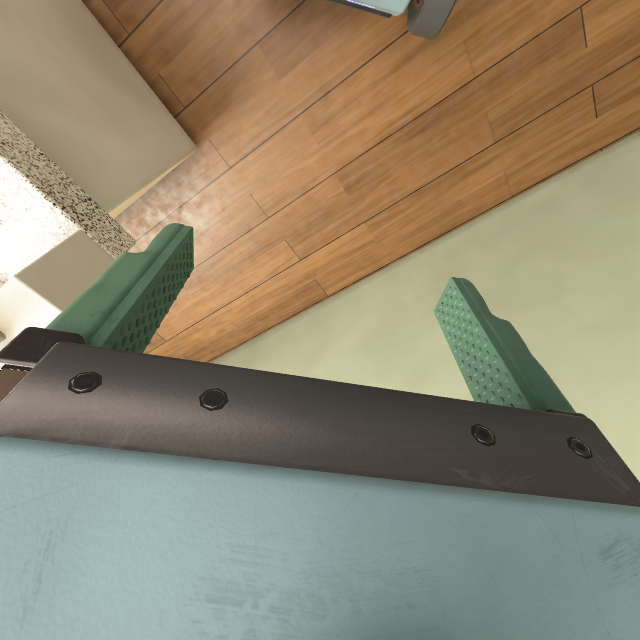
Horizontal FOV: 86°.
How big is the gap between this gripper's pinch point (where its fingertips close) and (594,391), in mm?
876

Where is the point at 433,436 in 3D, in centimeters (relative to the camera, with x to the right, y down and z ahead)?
(2.1, 2.1, 6.3)

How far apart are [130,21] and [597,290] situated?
1.61m

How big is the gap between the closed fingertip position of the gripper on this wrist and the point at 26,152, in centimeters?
61.7

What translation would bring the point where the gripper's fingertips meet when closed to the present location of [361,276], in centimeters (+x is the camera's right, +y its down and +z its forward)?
(19.7, -18.7, 149.2)

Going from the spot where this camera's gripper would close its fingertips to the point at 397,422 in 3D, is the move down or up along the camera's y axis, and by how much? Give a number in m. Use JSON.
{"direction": "down", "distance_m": 0.040}

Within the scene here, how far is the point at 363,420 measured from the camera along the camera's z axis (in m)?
0.06

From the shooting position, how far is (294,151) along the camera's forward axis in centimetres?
131.3

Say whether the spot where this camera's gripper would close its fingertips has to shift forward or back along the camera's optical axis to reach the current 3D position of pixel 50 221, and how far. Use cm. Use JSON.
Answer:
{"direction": "forward", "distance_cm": 38.1}

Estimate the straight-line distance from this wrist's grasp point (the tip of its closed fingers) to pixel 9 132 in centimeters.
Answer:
63.3

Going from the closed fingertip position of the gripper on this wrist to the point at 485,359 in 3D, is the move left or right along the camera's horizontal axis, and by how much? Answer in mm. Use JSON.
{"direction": "right", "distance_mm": 55}

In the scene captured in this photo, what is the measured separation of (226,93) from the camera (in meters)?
1.20

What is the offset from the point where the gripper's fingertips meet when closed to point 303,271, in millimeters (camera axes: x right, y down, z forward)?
(-80, -209, 1476)

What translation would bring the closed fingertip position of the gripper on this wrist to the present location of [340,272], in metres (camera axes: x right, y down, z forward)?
(0.096, -0.205, 1.479)

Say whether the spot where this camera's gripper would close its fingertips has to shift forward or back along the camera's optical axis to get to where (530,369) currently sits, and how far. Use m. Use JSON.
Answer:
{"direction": "back", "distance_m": 0.044}

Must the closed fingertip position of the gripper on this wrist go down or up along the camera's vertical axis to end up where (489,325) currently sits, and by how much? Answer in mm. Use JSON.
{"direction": "down", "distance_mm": 23}

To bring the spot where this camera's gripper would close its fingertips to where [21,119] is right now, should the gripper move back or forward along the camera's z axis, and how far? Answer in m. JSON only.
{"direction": "forward", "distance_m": 0.507}

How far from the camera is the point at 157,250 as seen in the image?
0.385ft

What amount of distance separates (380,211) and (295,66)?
0.60 meters

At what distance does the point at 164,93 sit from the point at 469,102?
1.08m
